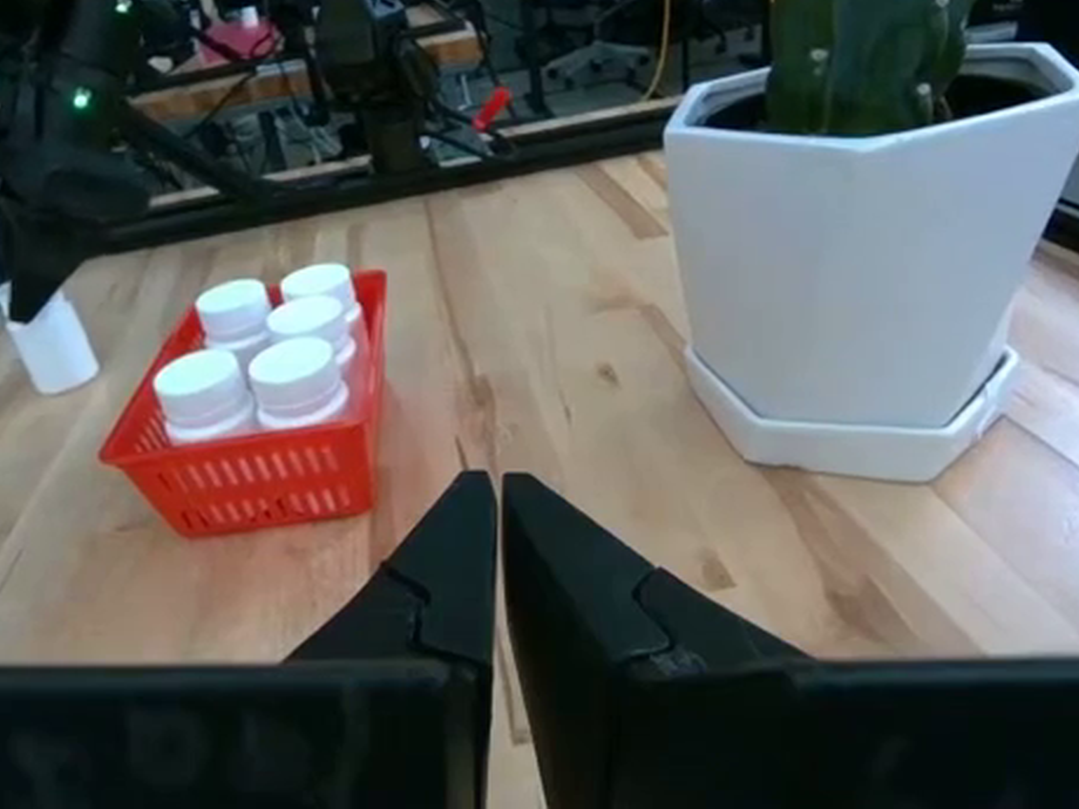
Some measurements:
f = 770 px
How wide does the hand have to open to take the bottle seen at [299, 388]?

Around 0.034 meters

